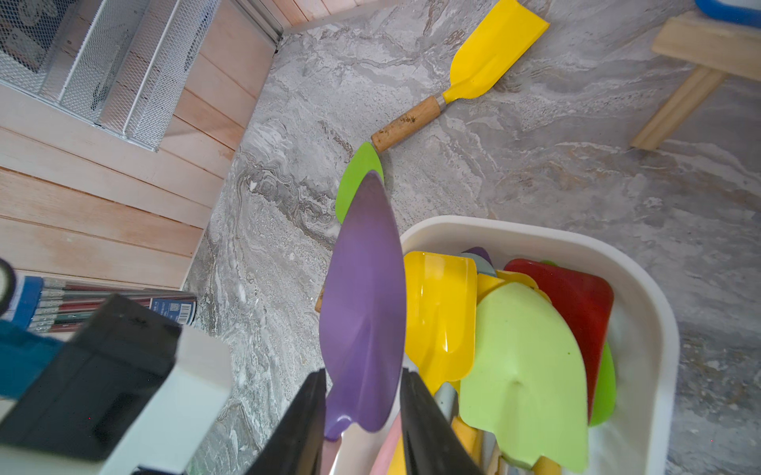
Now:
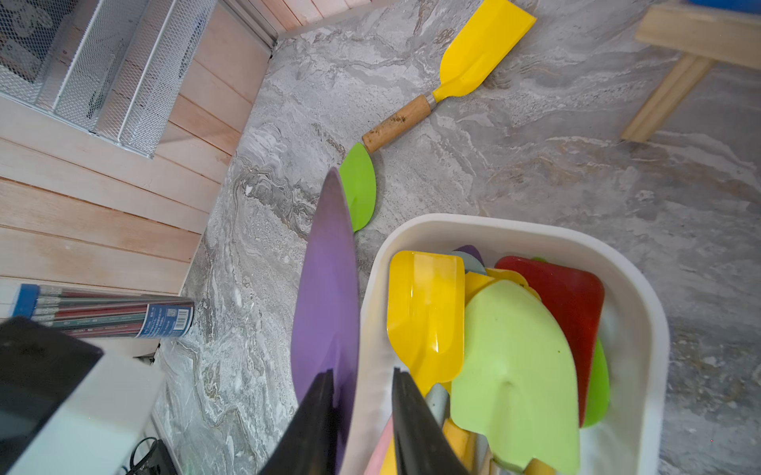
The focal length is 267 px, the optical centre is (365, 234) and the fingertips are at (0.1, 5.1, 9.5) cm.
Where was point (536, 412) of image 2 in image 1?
[545, 411]
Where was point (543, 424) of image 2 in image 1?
[552, 423]
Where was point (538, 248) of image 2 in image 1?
[549, 252]
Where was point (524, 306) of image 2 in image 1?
[535, 308]
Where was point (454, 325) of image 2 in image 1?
[464, 325]
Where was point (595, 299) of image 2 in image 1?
[604, 303]
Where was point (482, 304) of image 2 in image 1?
[492, 306]
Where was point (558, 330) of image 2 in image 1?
[568, 333]
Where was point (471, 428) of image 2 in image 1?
[479, 426]
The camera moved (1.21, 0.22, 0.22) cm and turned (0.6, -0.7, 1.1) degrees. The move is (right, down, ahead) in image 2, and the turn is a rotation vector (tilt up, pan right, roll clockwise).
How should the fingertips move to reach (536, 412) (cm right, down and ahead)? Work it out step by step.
In image 1: (545, 411)
Lens distortion: small
Corrected for the turn = (545, 411) rotated by (-0.6, 0.7, -1.1) degrees = (555, 413)
Shift in x = 555 - 536 = 19 px
Pixels from centre = 555 - 365 = 190 px
Depth = (focal length × move right - pixels from centre × move ahead) / shift = (267 × 1.21 - 190 × 0.22) / 19 = (323.07 - 41.8) / 19 = 281.27 / 19 = 14.8 cm
Right of the camera ≈ 9.6 cm
Down from the camera ≈ 9.3 cm
Offset = (right, down, depth) - fingertips = (9.6, 9.3, 14.8) - (0.1, 5.1, 9.5) = (9.5, 4.2, 5.3) cm
Is that point where the fingertips would close? no
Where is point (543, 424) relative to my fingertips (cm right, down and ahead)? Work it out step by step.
In image 1: (552, 423)
Lens distortion: small
Corrected for the turn = (552, 423) rotated by (-0.6, 0.7, -1.1) degrees = (562, 425)
Shift in x = 562 - 543 = 19 px
Pixels from centre = 562 - 365 = 197 px
Depth = (focal length × move right - pixels from centre × move ahead) / shift = (267 × 1.21 - 197 × 0.22) / 19 = (323.07 - 43.34) / 19 = 279.73 / 19 = 14.7 cm
Right of the camera ≈ 9.9 cm
Down from the camera ≈ 9.9 cm
Offset = (right, down, depth) - fingertips = (9.9, 9.9, 14.7) - (0.1, 5.1, 9.5) = (9.8, 4.8, 5.2) cm
Is that point where the fingertips would close? no
